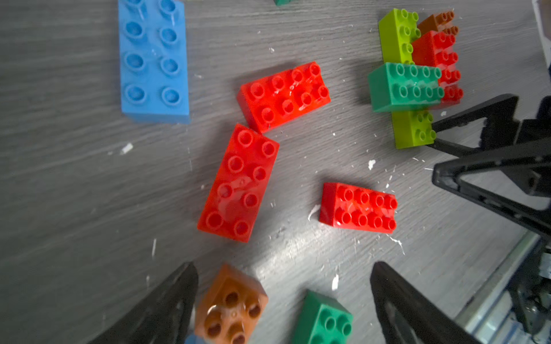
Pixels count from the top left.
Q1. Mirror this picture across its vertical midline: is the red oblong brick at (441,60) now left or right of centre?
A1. left

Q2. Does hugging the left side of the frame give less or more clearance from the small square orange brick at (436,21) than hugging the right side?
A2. more

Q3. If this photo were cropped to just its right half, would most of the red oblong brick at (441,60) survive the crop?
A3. yes

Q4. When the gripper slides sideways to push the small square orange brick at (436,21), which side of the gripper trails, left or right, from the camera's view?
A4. left

